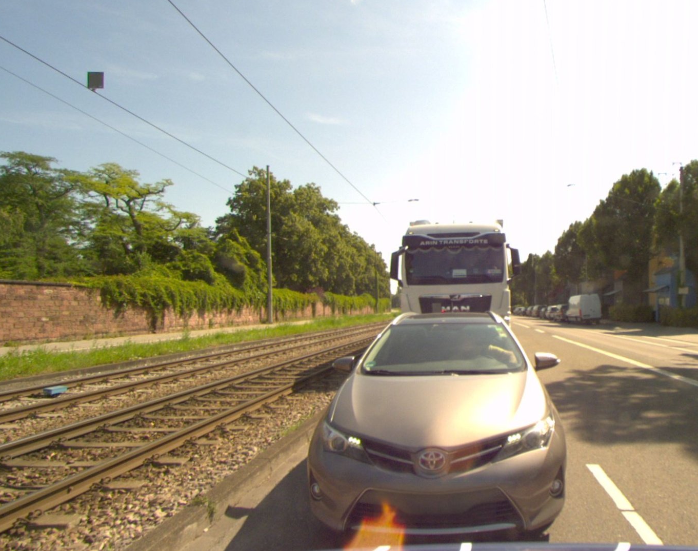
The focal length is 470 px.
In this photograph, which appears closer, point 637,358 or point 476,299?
point 476,299

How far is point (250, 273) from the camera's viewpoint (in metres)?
34.4

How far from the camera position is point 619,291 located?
1654 inches

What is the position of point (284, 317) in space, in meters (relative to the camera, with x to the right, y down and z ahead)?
(-4.69, 3.48, 40.71)

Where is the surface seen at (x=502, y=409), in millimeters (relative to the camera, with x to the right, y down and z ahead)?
(1124, 974, 3182)

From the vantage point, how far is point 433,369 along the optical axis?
5794 mm

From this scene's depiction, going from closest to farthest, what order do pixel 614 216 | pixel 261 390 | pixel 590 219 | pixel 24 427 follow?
pixel 24 427 < pixel 261 390 < pixel 614 216 < pixel 590 219

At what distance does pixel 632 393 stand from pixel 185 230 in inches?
1846

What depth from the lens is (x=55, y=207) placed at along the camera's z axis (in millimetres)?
68426

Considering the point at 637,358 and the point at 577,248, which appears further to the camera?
the point at 577,248

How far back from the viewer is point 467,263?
39.0 ft

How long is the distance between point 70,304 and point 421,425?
65.0ft

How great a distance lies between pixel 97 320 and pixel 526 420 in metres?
21.0

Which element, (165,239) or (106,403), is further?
(165,239)

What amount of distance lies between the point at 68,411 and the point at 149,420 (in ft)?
5.32

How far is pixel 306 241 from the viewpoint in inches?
2067

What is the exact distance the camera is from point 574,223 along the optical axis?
58247 mm

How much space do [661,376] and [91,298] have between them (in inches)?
797

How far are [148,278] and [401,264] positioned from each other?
698 inches

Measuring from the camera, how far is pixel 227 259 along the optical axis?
32962 mm

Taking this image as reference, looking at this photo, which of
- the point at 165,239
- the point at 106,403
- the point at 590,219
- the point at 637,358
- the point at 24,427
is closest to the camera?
the point at 24,427

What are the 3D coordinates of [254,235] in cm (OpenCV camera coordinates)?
(-999, -451, 5963)

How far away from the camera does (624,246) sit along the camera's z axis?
35.2m
